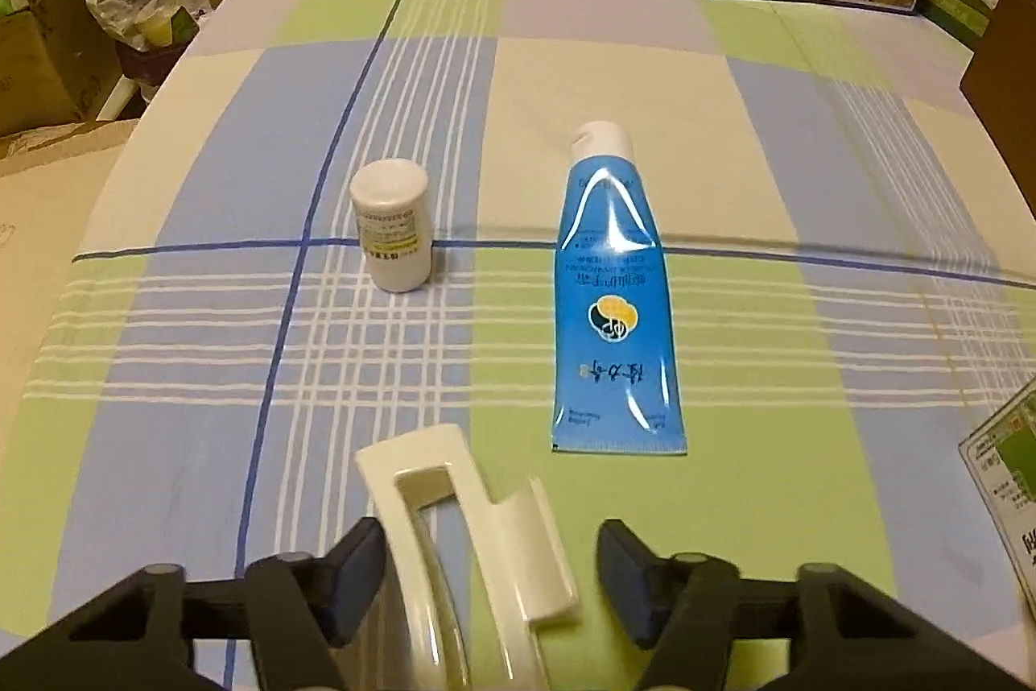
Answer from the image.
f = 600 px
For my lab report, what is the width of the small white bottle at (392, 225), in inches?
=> 1.0in
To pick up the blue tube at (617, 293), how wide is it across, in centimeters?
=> 4.4cm
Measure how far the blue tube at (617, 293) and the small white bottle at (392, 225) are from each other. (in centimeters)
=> 8.4cm
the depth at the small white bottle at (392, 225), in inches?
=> 7.8in
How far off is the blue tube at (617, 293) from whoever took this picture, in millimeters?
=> 215mm
